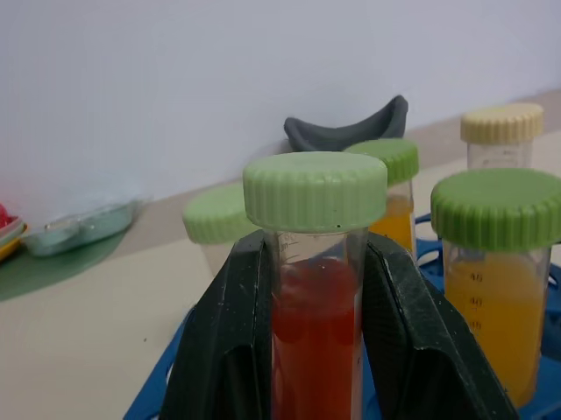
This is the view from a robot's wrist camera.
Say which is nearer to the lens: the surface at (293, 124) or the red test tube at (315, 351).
the red test tube at (315, 351)
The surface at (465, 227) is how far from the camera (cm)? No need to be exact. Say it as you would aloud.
ten centimetres
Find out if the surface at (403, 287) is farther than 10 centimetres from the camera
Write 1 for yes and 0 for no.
0
